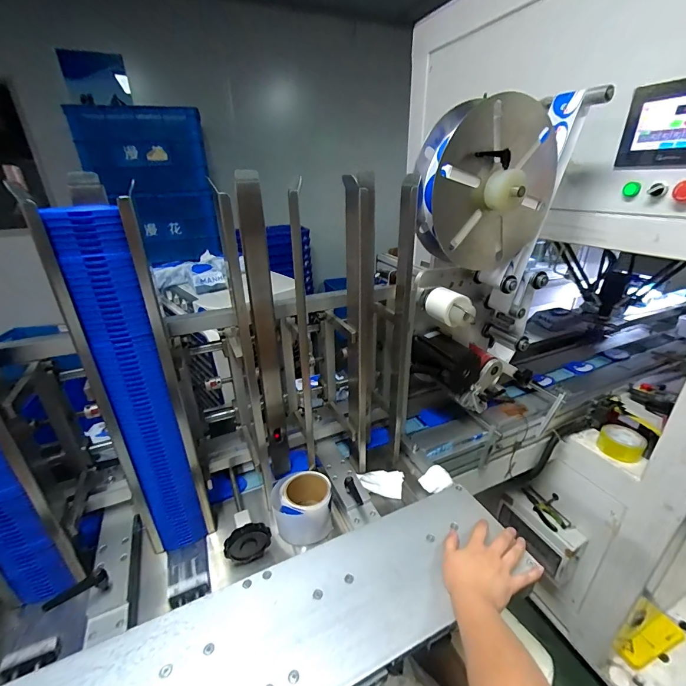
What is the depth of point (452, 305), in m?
0.764
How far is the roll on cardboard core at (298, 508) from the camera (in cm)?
65.3
